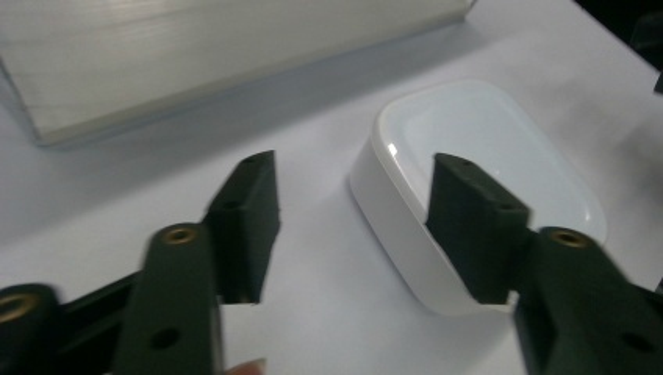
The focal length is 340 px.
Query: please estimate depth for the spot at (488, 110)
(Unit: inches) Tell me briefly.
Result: The distance between the lens and the spot at (488, 110) is 8.1 in.
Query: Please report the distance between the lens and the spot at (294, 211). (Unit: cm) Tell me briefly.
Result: The spot at (294, 211) lies at roughly 20.9 cm from the camera.
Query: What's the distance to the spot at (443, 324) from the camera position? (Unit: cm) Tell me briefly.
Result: Seen from the camera, the spot at (443, 324) lies at a depth of 20.3 cm.
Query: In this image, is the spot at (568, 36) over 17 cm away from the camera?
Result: yes
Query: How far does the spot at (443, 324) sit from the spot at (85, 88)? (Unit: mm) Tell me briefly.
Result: The spot at (85, 88) and the spot at (443, 324) are 251 mm apart.
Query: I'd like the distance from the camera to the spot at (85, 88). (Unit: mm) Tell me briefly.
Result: The spot at (85, 88) has a depth from the camera of 192 mm.
